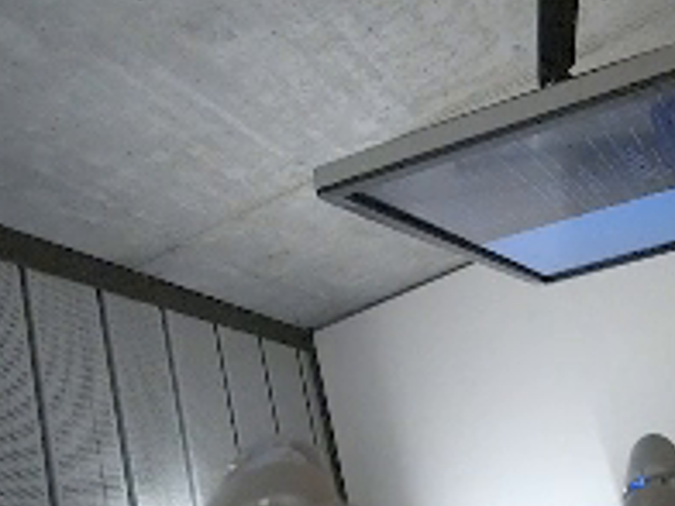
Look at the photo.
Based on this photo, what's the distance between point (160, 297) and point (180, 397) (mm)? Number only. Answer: 264
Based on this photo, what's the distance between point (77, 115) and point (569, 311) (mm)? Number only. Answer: 1362
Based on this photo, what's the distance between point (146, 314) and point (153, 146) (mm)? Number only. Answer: 547
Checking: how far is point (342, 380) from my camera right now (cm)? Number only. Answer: 262.9
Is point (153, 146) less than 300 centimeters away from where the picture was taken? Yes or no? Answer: Yes.
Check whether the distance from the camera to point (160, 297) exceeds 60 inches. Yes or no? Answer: Yes.
